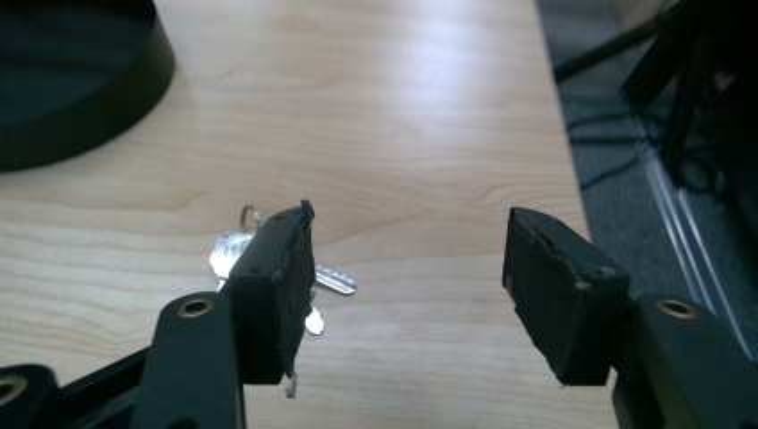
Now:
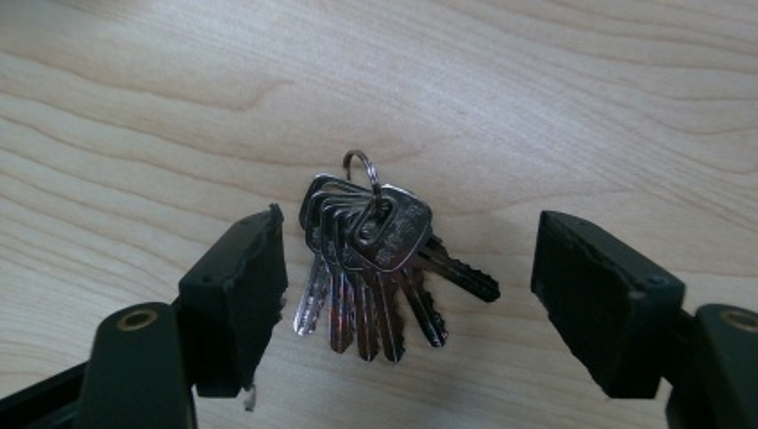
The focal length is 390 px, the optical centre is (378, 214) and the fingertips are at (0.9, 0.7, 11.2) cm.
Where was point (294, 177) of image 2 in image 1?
[208, 240]
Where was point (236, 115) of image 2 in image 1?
[173, 212]
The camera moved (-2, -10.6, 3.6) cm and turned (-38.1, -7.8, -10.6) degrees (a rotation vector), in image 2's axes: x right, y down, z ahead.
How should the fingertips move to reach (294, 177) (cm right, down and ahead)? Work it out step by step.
Match in image 1: (208, 240)
Lens distortion: small
Without the rotation = (208, 240) rotated by (38.1, 7.8, 10.6) degrees = (264, -80)
Parallax in y = -80 - 177 = -257 px
Pixels from centre = -80 - 214 = -294 px
Depth = (focal length * move down - pixels from centre * move ahead) / parallax = (390 * (-10.6) - (-294) * 3.6) / (-257) = (-4134 - (-1058.4)) / (-257) = -3075.6 / (-257) = 12.0 cm
Right of the camera = (x - centre x) * depth / focal length = (294 - 378) * 12.0 / 390 = -2.6 cm
Down from the camera = (y - centre y) * depth / focal length = (177 - 214) * 12.0 / 390 = -1.1 cm
From the fingertips = (right, down, depth) - fingertips = (-2.6, -1.1, 12.0) - (0.9, 0.7, 11.2) = (-3.5, -1.8, 0.8) cm
Between the fingers? maybe
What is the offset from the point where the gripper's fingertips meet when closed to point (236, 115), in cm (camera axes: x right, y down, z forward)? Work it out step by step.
Match in image 1: (173, 212)
Lens distortion: small
Without the rotation = (173, 212) rotated by (38.1, 7.8, 10.6) degrees = (220, -130)
Parallax in y = -130 - 115 = -245 px
Pixels from centre = -130 - 214 = -344 px
Depth = (focal length * move down - pixels from centre * move ahead) / parallax = (390 * (-10.6) - (-344) * 3.6) / (-245) = (-4134 - (-1238.4)) / (-245) = -2895.6 / (-245) = 11.8 cm
Right of the camera = (x - centre x) * depth / focal length = (236 - 378) * 11.8 / 390 = -4.3 cm
Down from the camera = (y - centre y) * depth / focal length = (115 - 214) * 11.8 / 390 = -3.0 cm
From the fingertips = (right, down, depth) - fingertips = (-4.3, -3.0, 11.8) - (0.9, 0.7, 11.2) = (-5.2, -3.7, 0.6) cm
Between the fingers? no
